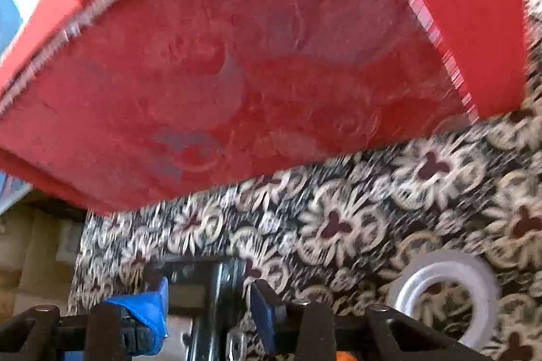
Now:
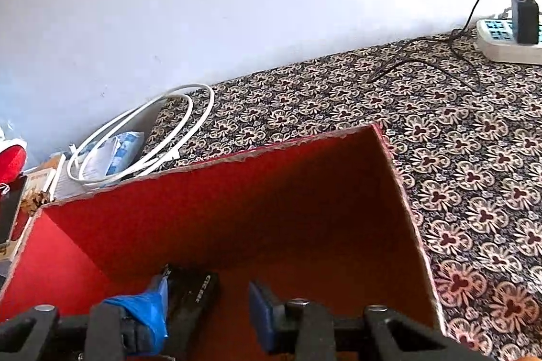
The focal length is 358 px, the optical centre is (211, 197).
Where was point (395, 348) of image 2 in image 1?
on the gripper
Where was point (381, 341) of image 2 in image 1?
on the gripper
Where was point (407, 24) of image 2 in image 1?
out of view
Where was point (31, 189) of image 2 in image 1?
hidden
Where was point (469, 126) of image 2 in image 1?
out of view
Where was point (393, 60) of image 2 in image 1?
out of view
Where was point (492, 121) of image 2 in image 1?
out of view
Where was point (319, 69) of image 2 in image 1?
out of view
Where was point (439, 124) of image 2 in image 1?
out of view
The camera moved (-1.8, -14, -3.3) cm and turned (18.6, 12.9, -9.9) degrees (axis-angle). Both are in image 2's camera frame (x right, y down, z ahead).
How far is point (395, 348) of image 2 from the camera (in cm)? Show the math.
In image 1: it moves with the camera, so can't triangulate
Depth ≈ 6.3 cm
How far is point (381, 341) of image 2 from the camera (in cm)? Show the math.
In image 1: it moves with the camera, so can't triangulate
Depth ≈ 6.7 cm
